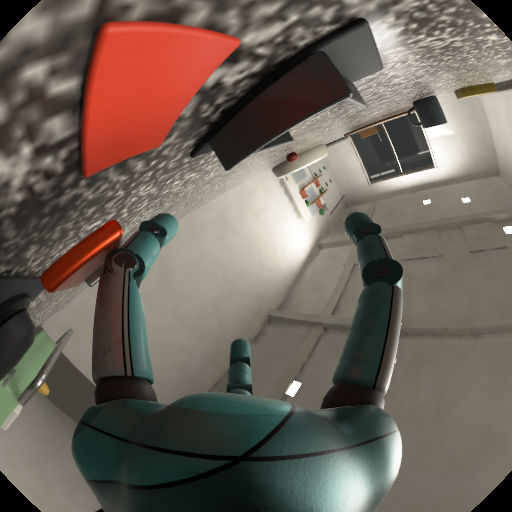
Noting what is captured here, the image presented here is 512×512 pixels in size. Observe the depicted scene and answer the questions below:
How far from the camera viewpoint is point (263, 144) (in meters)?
0.095

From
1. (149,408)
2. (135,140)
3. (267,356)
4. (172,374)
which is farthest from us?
(267,356)

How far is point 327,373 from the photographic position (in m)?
1.848

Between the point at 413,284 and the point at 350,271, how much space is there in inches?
45.30

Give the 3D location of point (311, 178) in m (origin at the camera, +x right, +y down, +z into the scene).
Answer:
(1.327, -1.853, 4.445)

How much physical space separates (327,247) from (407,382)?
343.9cm

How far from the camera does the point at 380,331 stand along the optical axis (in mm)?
52

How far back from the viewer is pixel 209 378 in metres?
2.451

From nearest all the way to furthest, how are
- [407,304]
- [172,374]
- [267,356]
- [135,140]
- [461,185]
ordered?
[135,140], [407,304], [172,374], [267,356], [461,185]

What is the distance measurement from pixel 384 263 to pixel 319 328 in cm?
268.6

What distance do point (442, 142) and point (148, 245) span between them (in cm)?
620.5

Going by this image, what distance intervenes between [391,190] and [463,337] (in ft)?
15.825

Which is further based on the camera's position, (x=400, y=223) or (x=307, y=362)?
(x=400, y=223)

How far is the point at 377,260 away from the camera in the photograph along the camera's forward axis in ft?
0.252

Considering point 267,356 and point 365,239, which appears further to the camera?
point 267,356

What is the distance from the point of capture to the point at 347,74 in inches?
3.22

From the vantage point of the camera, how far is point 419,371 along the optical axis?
1216 mm

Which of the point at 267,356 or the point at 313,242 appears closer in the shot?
the point at 267,356

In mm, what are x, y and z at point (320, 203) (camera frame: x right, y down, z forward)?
(1501, -1221, 4411)

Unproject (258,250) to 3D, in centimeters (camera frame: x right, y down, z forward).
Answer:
(4.1, -9.0, 329.9)

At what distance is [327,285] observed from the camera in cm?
324.5

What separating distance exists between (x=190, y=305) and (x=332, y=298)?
2.027m

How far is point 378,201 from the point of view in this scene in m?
5.031
